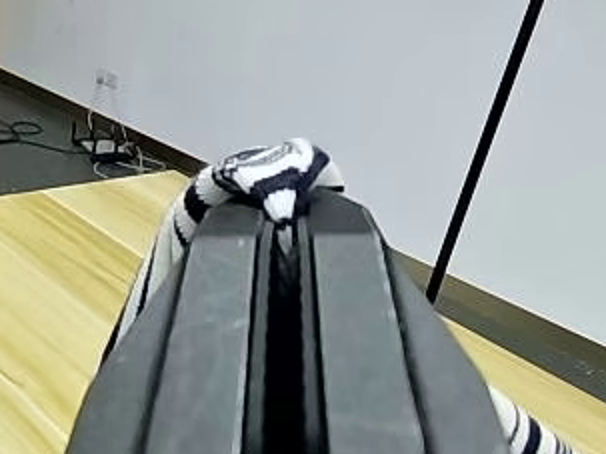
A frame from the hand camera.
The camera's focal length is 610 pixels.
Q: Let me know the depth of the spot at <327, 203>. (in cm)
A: About 8.9 cm
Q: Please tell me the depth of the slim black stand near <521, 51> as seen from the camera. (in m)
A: About 0.788 m
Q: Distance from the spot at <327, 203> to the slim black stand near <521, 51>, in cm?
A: About 78.9 cm
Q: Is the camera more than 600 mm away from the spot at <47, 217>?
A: Yes
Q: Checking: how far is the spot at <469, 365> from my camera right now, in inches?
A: About 2.5 in
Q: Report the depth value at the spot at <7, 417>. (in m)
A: About 0.531 m
